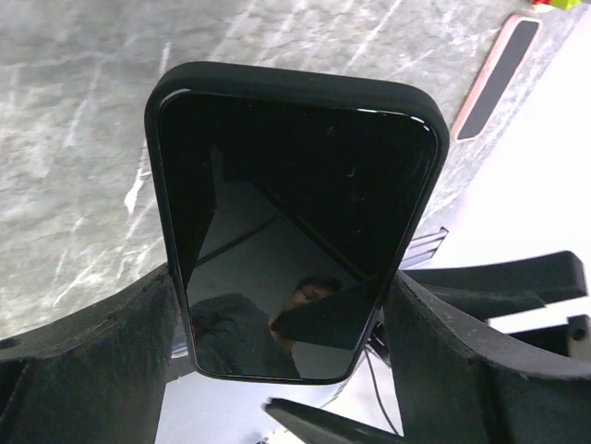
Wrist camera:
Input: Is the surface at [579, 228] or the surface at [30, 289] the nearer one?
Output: The surface at [30, 289].
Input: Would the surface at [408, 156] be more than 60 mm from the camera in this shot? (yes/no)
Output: Yes.
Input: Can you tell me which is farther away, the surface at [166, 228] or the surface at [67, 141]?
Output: The surface at [67, 141].
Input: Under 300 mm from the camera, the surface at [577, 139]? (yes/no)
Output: No.
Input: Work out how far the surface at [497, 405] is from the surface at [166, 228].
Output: 94 mm.
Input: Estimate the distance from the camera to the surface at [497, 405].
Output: 60 mm.
